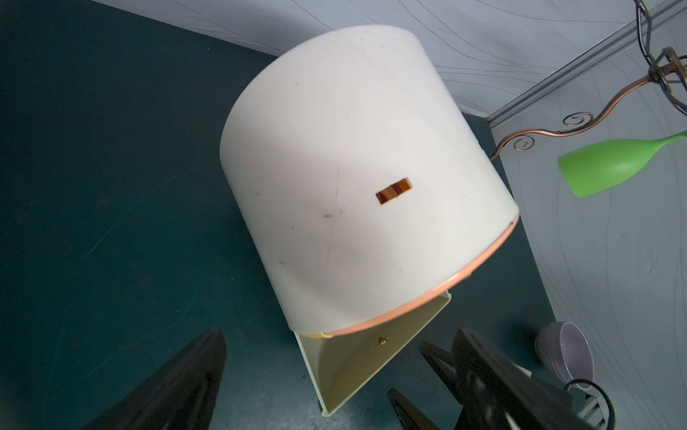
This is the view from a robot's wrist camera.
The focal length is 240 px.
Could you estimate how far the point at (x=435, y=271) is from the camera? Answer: 0.137 m
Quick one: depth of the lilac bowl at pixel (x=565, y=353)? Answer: 0.493 m
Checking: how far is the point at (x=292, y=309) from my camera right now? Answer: 0.178 m
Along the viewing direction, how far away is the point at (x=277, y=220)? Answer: 0.169 m
